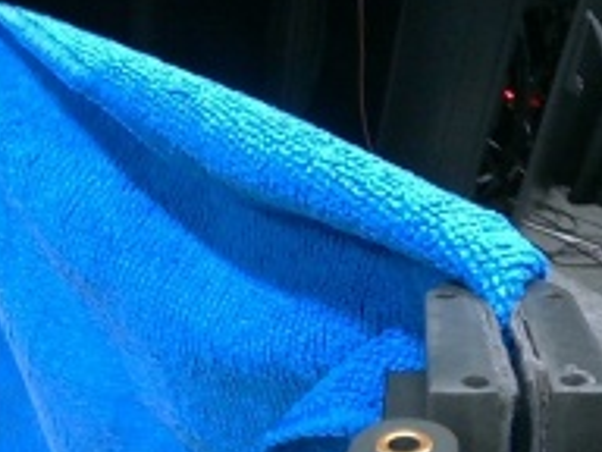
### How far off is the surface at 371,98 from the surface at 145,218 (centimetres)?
~168 centimetres.

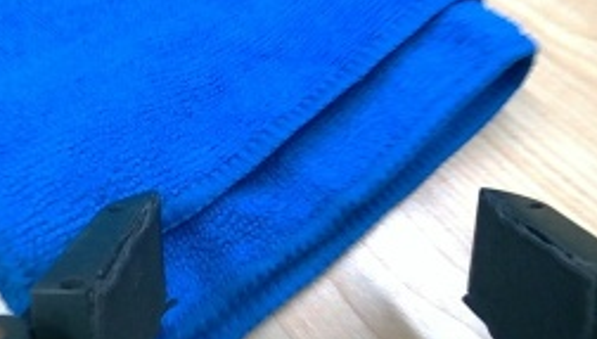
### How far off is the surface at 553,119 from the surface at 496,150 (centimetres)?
~2 centimetres.

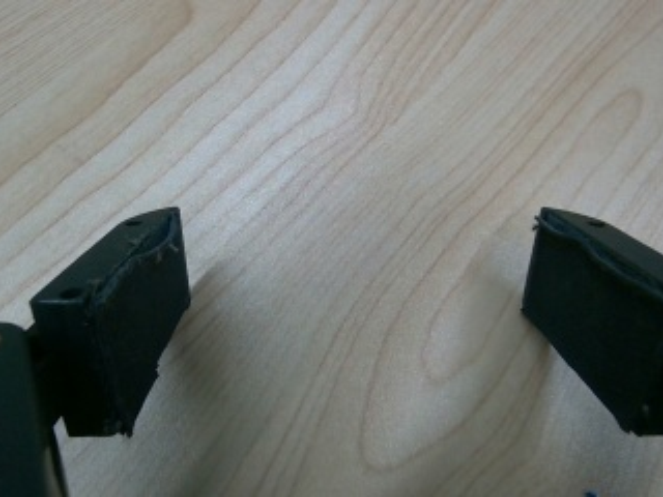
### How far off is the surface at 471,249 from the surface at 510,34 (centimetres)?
~8 centimetres.

